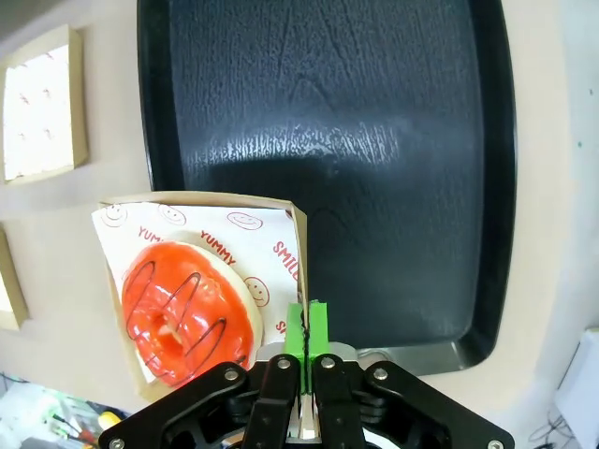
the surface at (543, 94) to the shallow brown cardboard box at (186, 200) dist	0.29 m
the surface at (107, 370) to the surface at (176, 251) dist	0.34 m
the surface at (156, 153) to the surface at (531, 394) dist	0.48 m
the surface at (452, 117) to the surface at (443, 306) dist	0.17 m
